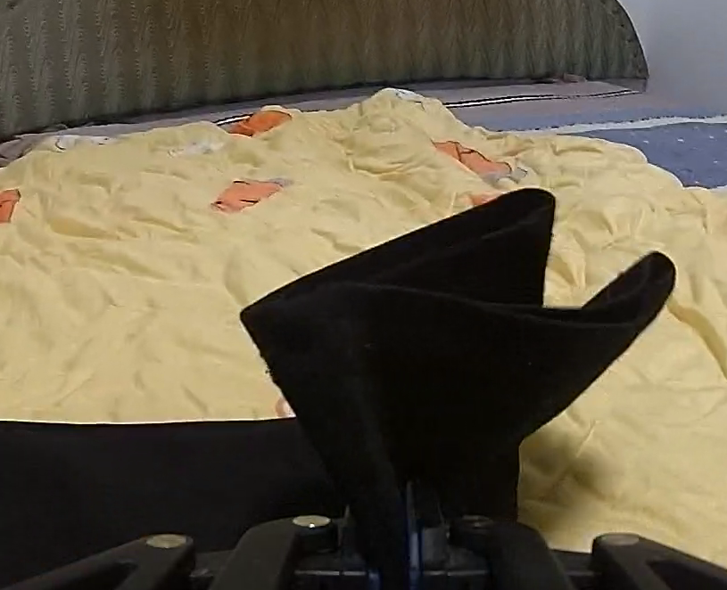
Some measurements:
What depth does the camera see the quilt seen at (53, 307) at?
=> Roughly 34.7 cm.
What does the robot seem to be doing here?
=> It seems to be handling a piece of dark fabric over a bed, perhaps to fold or spread it.
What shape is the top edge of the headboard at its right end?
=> It curves downward in a rounded arc.
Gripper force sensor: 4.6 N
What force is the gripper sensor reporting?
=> 4.6 N
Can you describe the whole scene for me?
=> A gripper at the bottom of the view is holding up a bunched piece of black cloth above a bed. The bed is covered by a rumpled yellow cover with orange patches, and a patterned greenish-brown headboard stands behind it.
